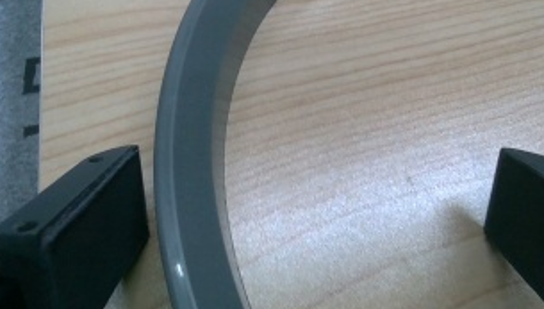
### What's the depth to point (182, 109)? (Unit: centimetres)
9.8 cm

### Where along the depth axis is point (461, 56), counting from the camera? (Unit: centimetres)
12.5 cm

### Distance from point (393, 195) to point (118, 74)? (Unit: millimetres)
92 mm

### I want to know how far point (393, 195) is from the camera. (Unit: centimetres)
10.5 cm

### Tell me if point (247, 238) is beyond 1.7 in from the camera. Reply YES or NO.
YES

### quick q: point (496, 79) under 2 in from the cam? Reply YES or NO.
NO

